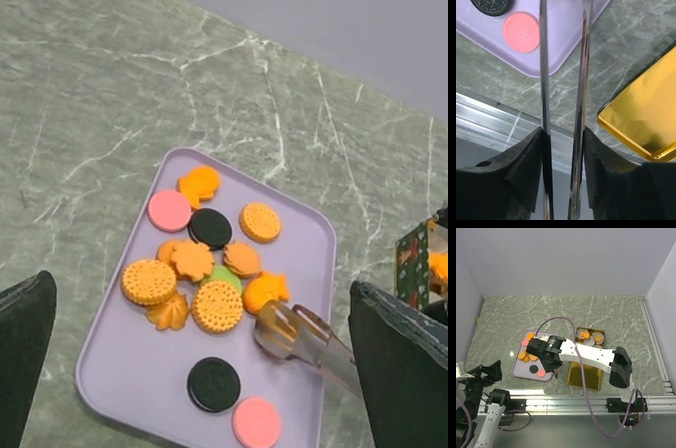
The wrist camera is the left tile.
Which way must you shift to be aligned with the cookies located at 194,259: left or right? Answer in a sentence.
Answer:
The cookies located at 194,259 lies to the gripper's left.
How far should I advance the hand so its fingertips are level with the lilac rectangular plastic tray located at 129,397? Answer in a sentence.
Answer:
The gripper's remaining advance to be level with the lilac rectangular plastic tray located at 129,397 is 3.0 inches.
Exercise: find the lateral displacement from the fingertips to the lilac rectangular plastic tray located at 129,397. Answer in a sentence.
Answer:
Taken left-right from the claw, the lilac rectangular plastic tray located at 129,397 is located 2.7 inches to the left.
how much further does the gripper need to advance to be level with the cookies located at 194,259
Answer in a sentence.
Answer:
Along the tool axis, the cookies located at 194,259 sits beyond the tool tip by 8.1 inches.
